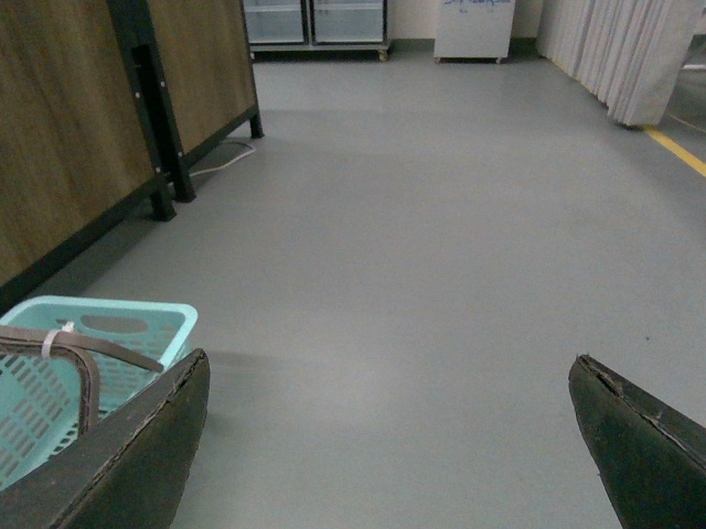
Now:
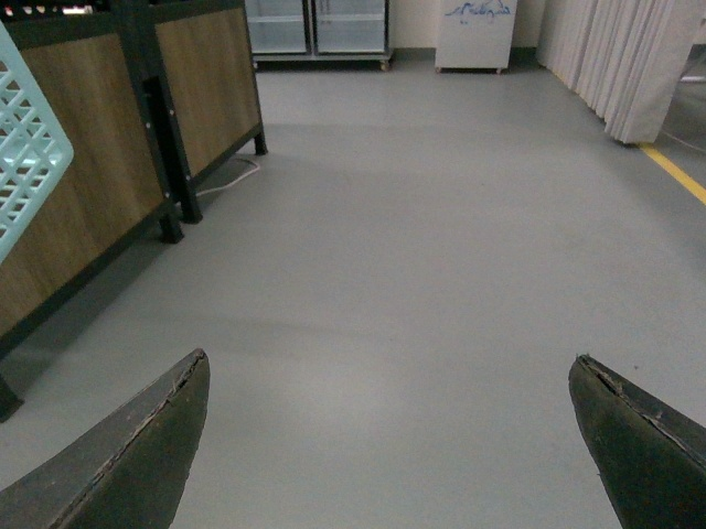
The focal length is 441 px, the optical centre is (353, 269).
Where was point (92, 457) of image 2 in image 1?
on the gripper
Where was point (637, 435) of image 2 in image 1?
on the gripper
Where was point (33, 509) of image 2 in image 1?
on the gripper
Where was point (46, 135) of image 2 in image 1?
moved
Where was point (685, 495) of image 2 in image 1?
on the gripper
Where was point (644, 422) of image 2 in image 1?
on the gripper
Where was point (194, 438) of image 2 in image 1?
on the gripper
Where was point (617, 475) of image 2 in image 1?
on the gripper
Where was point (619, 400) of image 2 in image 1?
on the gripper
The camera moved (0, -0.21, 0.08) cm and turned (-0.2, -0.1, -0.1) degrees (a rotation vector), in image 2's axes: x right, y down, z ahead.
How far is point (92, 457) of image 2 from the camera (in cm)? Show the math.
Match in image 1: it moves with the camera, so can't triangulate
Depth by eye ≈ 6.6 cm
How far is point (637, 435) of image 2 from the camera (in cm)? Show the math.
Match in image 1: it moves with the camera, so can't triangulate
Depth by eye ≈ 7.8 cm
